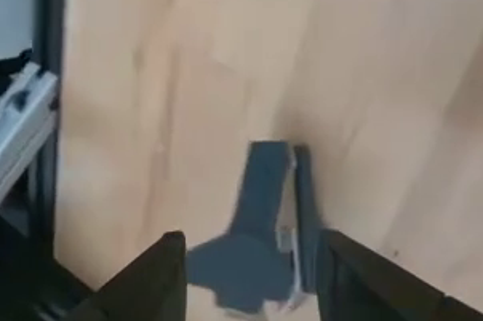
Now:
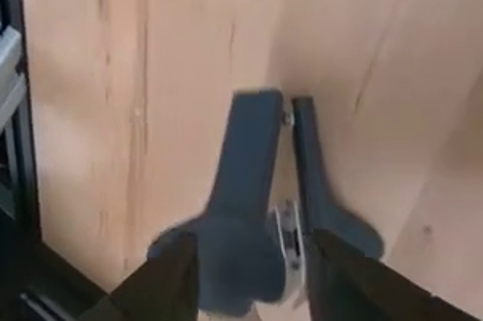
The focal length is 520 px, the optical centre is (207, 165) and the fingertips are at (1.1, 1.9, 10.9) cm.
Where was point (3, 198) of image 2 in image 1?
[19, 218]
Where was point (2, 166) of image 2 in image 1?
[20, 189]
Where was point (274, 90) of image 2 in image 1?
[283, 141]
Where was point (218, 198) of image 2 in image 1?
[239, 222]
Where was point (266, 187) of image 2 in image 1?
[275, 214]
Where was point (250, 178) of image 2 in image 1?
[267, 207]
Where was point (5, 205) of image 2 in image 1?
[19, 224]
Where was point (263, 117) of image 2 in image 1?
[275, 163]
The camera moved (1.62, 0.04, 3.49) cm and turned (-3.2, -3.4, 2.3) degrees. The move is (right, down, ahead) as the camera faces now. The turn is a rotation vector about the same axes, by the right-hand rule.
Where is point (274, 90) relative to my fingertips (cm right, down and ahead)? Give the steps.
Match in image 1: (283, 141)
Lens distortion: small
Corrected for the turn = (283, 141) rotated by (3.2, 3.4, -2.3) degrees = (314, 108)
Disparity in x = 314 - 274 = 40 px
Pixels from centre = 314 - 207 = 107 px
Depth = (focal length × move right - pixels from centre × move ahead) / disparity = (520 × 1.62 - 107 × 3.49) / 40 = (842.4 - 373.43) / 40 = 468.97 / 40 = 11.7 cm
Right of the camera = (x - centre x) × depth / focal length = (274 - 207) × 11.7 / 520 = 1.5 cm
Down from the camera = (y - centre y) × depth / focal length = (90 - 165) × 11.7 / 520 = -1.7 cm
From the fingertips = (right, down, depth) - fingertips = (1.5, -1.7, 11.7) - (1.1, 1.9, 10.9) = (0.4, -3.6, 0.8) cm
Between the fingers? no
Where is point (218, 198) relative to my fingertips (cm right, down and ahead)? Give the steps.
Match in image 1: (239, 222)
Lens distortion: small
Corrected for the turn = (239, 222) rotated by (3.2, 3.4, -2.3) degrees = (272, 191)
Disparity in x = 272 - 218 = 54 px
Pixels from centre = 272 - 207 = 65 px
Depth = (focal length × move right - pixels from centre × move ahead) / disparity = (520 × 1.62 - 65 × 3.49) / 54 = (842.4 - 226.85) / 54 = 615.55 / 54 = 11.4 cm
Right of the camera = (x - centre x) × depth / focal length = (218 - 207) × 11.4 / 520 = 0.2 cm
Down from the camera = (y - centre y) × depth / focal length = (198 - 165) × 11.4 / 520 = 0.7 cm
From the fingertips = (right, down, depth) - fingertips = (0.2, 0.7, 11.4) - (1.1, 1.9, 10.9) = (-0.9, -1.2, 0.5) cm
Between the fingers? maybe
